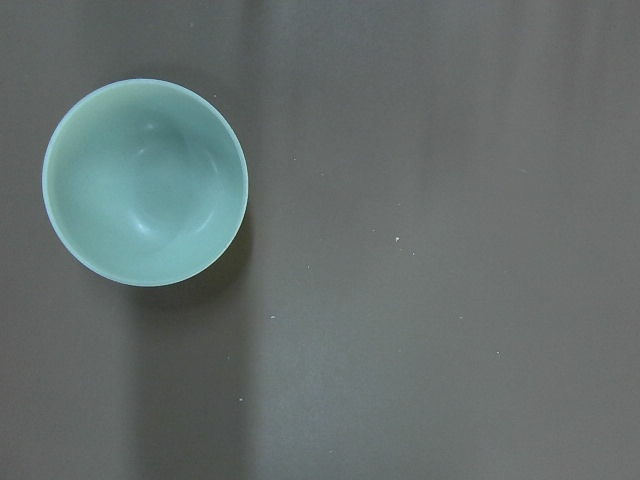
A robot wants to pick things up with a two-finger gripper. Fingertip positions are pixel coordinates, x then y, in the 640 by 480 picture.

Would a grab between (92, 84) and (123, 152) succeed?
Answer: Yes

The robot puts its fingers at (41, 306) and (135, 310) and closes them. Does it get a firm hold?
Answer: No

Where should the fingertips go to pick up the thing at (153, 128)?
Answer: [[164, 142], [170, 76]]

